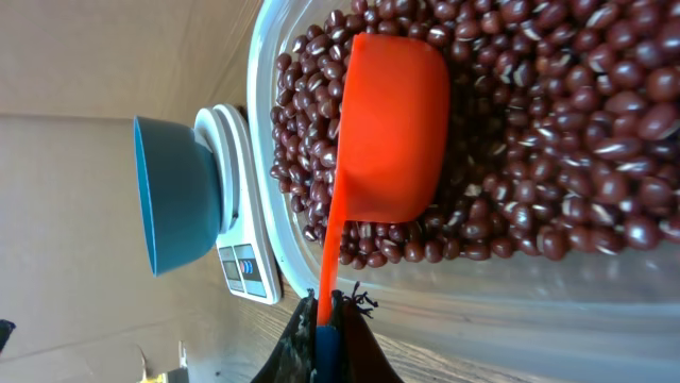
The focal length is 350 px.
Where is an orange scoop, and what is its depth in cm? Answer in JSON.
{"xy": [395, 99], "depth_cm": 9.3}
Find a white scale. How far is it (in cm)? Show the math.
Pixel: (244, 248)
Endpoints: (214, 107), (256, 300)
Apparent size = √((256 - 214)² + (300 - 107)²) = 198 px
Physical size ≈ 20.8 cm
Distance from the camera = focal length · physical size / apparent size = 350 · 20.8 / 198 = 36.8 cm
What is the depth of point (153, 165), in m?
0.294
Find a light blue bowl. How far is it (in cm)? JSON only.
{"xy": [177, 179], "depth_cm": 30.7}
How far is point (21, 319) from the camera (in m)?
0.869
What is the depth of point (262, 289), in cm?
33.8
